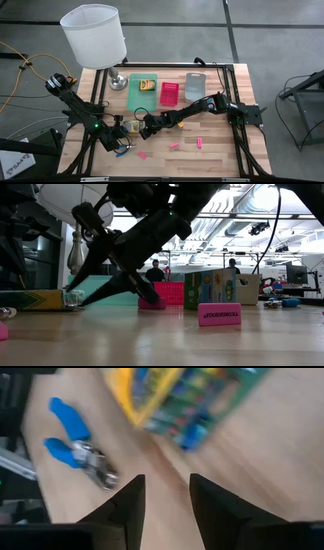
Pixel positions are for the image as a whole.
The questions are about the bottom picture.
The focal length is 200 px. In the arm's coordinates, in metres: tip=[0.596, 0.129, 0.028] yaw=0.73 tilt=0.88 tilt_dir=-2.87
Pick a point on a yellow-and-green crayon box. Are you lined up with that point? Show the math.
Yellow-and-green crayon box: pixel (187, 384)
Spot straight below the gripper: (191, 477)
Offset right in the image ≈ 0.013 m (measured in the arm's xy plane; from this camera angle, the point appears left of the landing spot)
Offset up in the image ≈ 0.050 m
Image right, in the arm's axes = (cos(yaw), sin(yaw)) = (cos(0.73), sin(0.73)) = (0.745, 0.667)
Image up, in the arm's axes = (-sin(yaw), cos(yaw)) = (-0.667, 0.745)
Move = offset right × image right + offset up × image up = 0.013 × (0.745, 0.667) + 0.050 × (-0.667, 0.745) = (-0.024, 0.046) m
Goal = tip + move = (0.596, 0.129) + (-0.024, 0.046) = (0.572, 0.175) m
Length of the move = √((-0.024)² + 0.046²) = 0.052 m
Lined up (within 0.02 m)? 0.052 ≥ 0.02, so no
